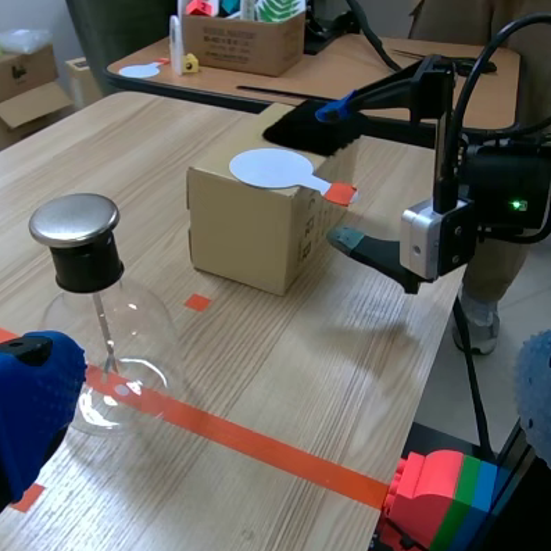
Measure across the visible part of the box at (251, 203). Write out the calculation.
True size ≈ 14.3 cm
Edges: (217, 140), (293, 281)
Apparent size = √((293 − 217)² + (281 − 140)²) = 160 px
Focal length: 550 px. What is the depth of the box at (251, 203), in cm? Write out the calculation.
Depth = focal length × true size ÷ apparent size = 550 × 14.3 ÷ 160 = 49.2 cm
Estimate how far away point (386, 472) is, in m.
0.36
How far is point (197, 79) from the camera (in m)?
0.90
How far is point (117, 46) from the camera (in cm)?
123.6
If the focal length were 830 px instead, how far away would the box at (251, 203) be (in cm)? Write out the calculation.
Depth = focal length × true size ÷ apparent size = 830 × 14.3 ÷ 160 = 74.2 cm
